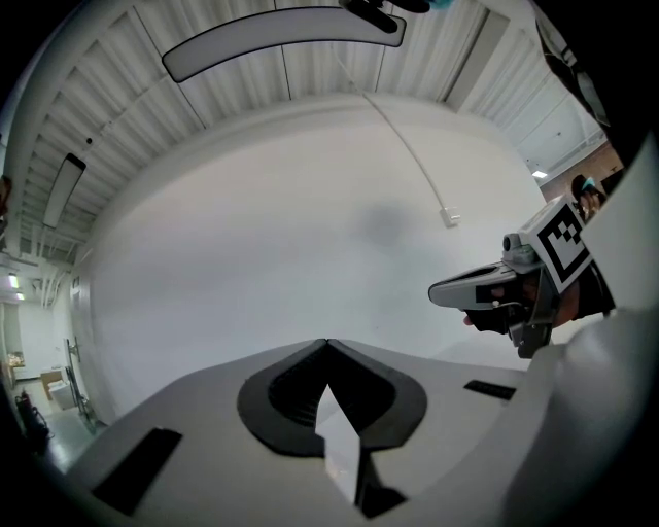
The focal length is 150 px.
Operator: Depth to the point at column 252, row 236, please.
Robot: 61.9 centimetres
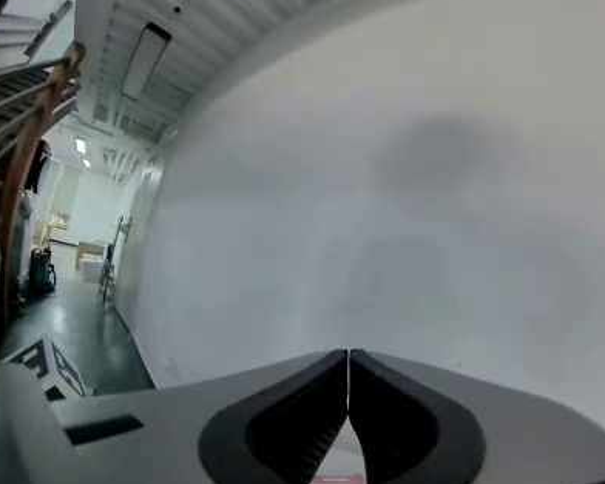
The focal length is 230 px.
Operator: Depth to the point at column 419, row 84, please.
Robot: 46.5 centimetres
